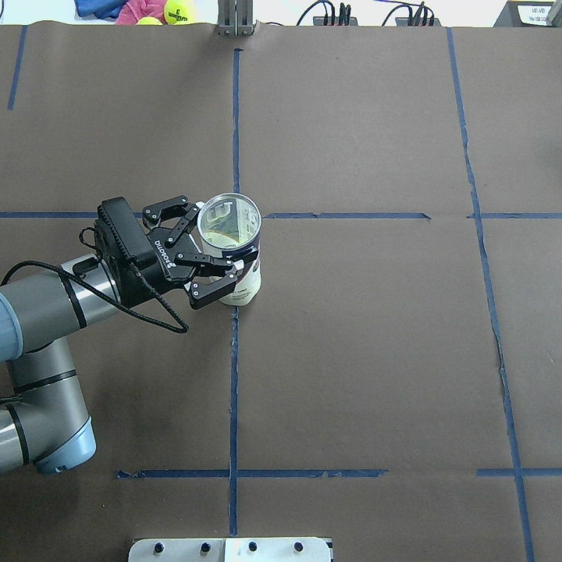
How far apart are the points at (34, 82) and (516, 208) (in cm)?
86.4
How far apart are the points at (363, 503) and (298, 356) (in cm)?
22.0
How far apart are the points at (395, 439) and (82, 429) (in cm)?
42.7
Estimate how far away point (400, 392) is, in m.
0.797
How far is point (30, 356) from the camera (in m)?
0.646
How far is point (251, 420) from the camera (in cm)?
78.3
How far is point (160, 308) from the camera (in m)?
0.846
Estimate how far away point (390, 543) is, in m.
0.730
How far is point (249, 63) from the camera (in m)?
1.013
